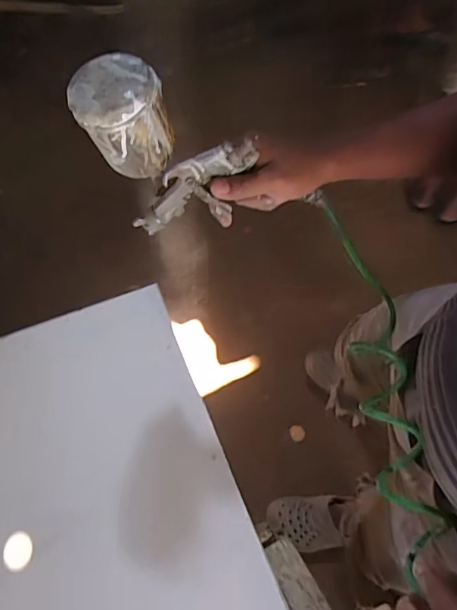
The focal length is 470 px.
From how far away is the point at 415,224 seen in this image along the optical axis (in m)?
1.702

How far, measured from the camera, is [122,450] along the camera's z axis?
0.625 metres

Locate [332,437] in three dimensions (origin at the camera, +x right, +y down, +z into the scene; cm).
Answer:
(28.5, 36.6, 140.5)

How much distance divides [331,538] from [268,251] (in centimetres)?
79.3

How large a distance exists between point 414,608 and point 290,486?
82.1 cm

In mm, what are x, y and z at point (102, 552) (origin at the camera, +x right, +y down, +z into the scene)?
(-150, 289, 572)

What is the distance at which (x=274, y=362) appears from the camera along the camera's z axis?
5.010 ft

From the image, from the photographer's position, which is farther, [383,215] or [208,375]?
[383,215]

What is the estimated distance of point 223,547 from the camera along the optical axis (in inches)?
23.31

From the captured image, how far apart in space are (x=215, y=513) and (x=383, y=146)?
465 millimetres

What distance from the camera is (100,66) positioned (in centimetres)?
39.0

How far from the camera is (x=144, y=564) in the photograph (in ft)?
1.884

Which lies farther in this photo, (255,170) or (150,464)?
(150,464)

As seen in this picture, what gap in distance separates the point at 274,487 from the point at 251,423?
18.0 centimetres

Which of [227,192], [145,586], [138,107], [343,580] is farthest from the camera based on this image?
[343,580]

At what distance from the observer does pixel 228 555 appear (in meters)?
0.589

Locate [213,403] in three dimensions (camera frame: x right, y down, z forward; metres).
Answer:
(-0.049, 0.288, 1.439)

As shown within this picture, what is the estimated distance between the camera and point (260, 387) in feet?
4.833

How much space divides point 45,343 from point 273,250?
0.978 metres

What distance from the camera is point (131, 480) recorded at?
60.9 cm

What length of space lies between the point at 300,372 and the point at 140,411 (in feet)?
3.036

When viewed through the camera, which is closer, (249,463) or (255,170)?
(255,170)

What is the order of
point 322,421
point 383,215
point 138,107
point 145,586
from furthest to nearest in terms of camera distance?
point 383,215 → point 322,421 → point 145,586 → point 138,107
